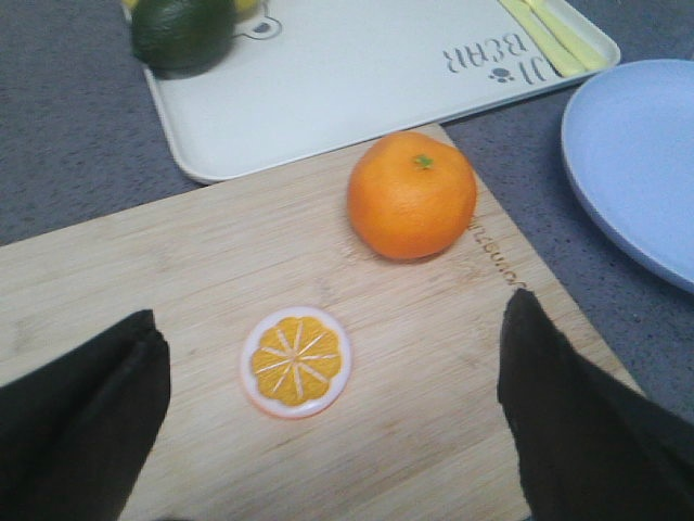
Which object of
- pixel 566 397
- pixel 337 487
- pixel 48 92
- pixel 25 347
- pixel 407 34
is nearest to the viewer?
pixel 566 397

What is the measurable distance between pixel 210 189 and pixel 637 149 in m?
0.31

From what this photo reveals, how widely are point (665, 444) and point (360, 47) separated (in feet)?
1.44

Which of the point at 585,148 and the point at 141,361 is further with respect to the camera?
the point at 585,148

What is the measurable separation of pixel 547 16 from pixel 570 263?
274 millimetres

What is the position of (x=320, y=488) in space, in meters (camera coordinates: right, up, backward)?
(-0.012, -0.114, -0.243)

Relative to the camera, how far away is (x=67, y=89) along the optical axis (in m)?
0.41

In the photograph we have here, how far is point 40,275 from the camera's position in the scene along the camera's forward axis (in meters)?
0.30

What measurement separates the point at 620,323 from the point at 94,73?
1.370ft

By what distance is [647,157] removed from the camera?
0.39m

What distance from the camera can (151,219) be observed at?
1.060ft

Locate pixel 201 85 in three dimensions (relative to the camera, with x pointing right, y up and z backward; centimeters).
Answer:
(-11.6, 11.9, -42.1)

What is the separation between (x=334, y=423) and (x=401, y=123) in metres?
0.23

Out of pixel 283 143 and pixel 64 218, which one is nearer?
pixel 64 218

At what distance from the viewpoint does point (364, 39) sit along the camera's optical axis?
18.43 inches

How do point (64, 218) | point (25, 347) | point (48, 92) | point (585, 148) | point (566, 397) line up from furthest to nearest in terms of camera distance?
point (48, 92)
point (585, 148)
point (64, 218)
point (25, 347)
point (566, 397)

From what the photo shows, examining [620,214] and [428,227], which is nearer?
[428,227]

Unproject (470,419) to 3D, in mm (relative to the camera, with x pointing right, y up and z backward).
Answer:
(60, -90, -264)

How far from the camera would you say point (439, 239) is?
0.955 ft

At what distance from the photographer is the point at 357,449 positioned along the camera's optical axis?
25.3 cm

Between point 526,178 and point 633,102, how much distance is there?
12.2cm

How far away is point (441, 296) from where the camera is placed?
303 mm

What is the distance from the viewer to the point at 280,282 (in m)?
0.30
